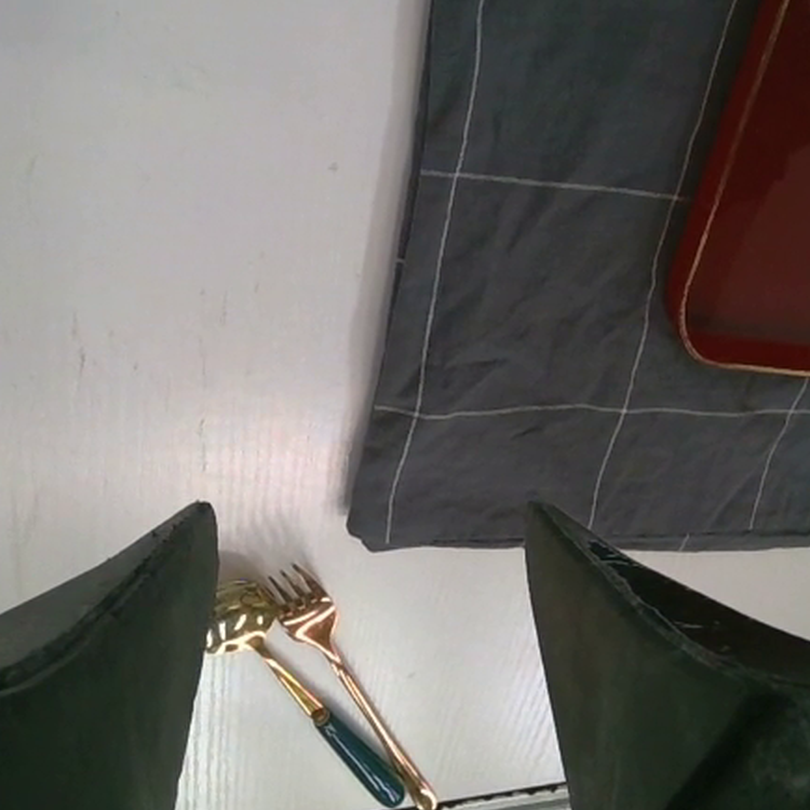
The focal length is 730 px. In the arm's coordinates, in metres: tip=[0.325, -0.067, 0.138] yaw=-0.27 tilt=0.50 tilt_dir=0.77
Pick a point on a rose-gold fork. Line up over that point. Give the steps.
Rose-gold fork: at (306, 606)
Going straight down, the gripper lands at: (279, 335)
Gap right in the picture ~ 0.003 m
Gap up in the picture ~ -0.123 m
Picture right, in the arm's axes = (cos(yaw), sin(yaw)) = (cos(-0.27), sin(-0.27)) = (0.964, -0.267)
Picture up, in the arm's axes = (-sin(yaw), cos(yaw)) = (0.267, 0.964)
Move = gap right * picture right + gap up * picture up = 0.003 * (0.964, -0.267) + (-0.123) * (0.267, 0.964) = (-0.030, -0.119) m
New position = tip + move = (0.325, -0.067) + (-0.030, -0.119) = (0.295, -0.186) m
Length of the move = sqrt((-0.030)**2 + (-0.119)**2) = 0.123 m
Lined up before the move (within 0.02 m)? 0.123 >= 0.02, so no
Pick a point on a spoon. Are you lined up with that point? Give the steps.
Spoon: at (244, 613)
Going straight down, the gripper lands at: (279, 335)
Gap right in the picture ~ -0.023 m
Gap up in the picture ~ -0.108 m
Picture right, in the arm's axes = (cos(yaw), sin(yaw)) = (cos(-0.27), sin(-0.27)) = (0.964, -0.267)
Picture up, in the arm's axes = (-sin(yaw), cos(yaw)) = (0.267, 0.964)
Move = gap right * picture right + gap up * picture up = -0.023 * (0.964, -0.267) + (-0.108) * (0.267, 0.964) = (-0.051, -0.098) m
New position = tip + move = (0.325, -0.067) + (-0.051, -0.098) = (0.274, -0.165) m
Length of the move = sqrt((-0.051)**2 + (-0.098)**2) = 0.110 m
Lined up (within 0.02 m)? 0.110 >= 0.02, so no
